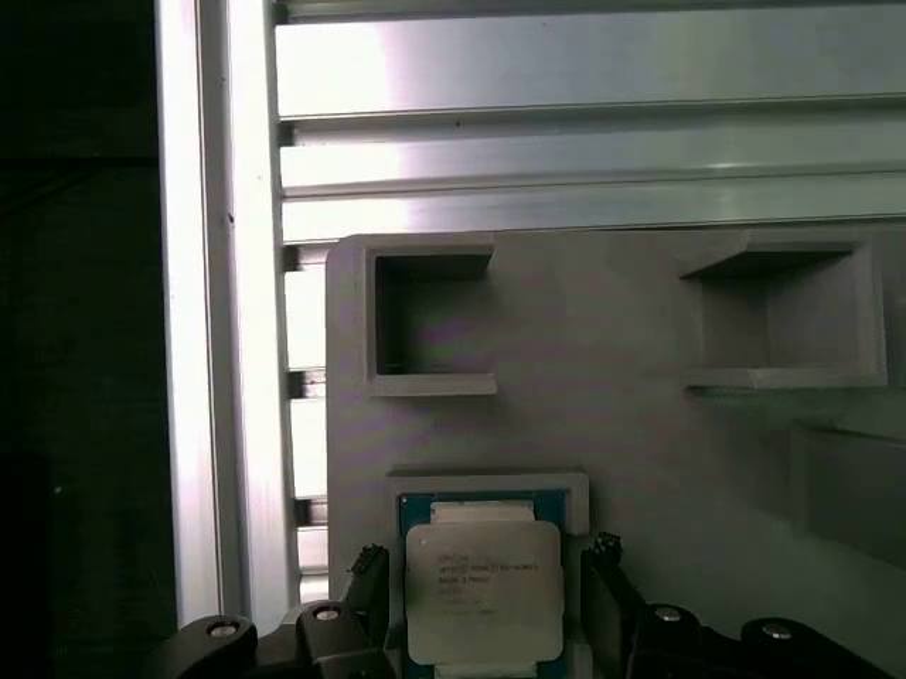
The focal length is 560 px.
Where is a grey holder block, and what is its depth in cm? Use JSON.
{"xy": [790, 304], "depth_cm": 15.9}
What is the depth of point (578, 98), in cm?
17.9
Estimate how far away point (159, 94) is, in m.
0.178
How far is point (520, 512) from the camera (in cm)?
15.5
